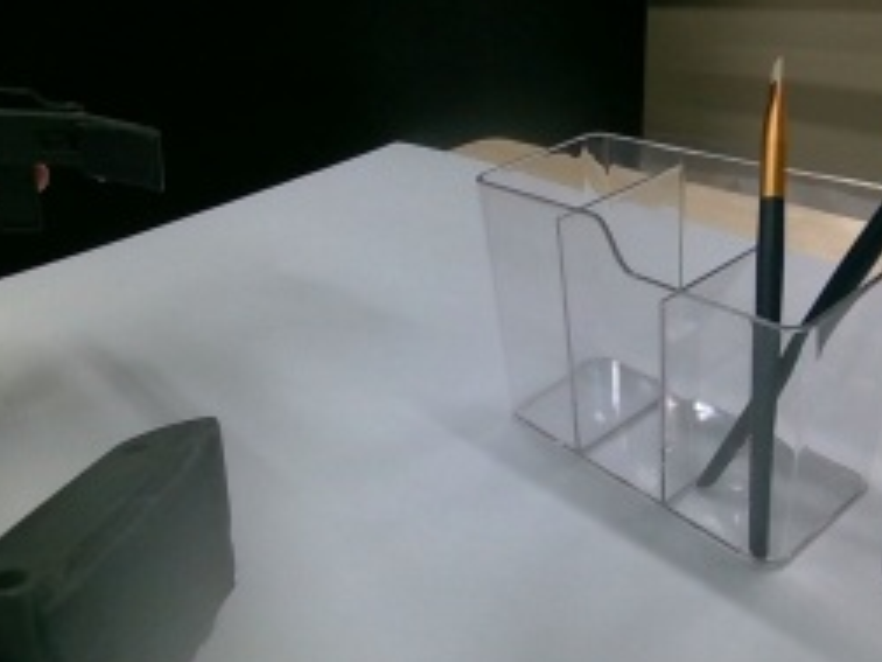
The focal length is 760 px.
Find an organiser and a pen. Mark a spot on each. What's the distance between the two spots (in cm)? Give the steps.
Organiser: at (572, 257), depth ≈ 23.4 cm
Pen: at (873, 239), depth ≈ 20.5 cm
Gap across the image ≈ 7.9 cm
Depth gap = 23.4 − 20.5 = 2.9 cm
Distance = √(gap across the image² + depth gap²) = √(7.9² + 2.9²) = 8.4 cm
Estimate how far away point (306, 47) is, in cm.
86.2
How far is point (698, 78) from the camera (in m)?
1.60
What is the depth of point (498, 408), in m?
0.32
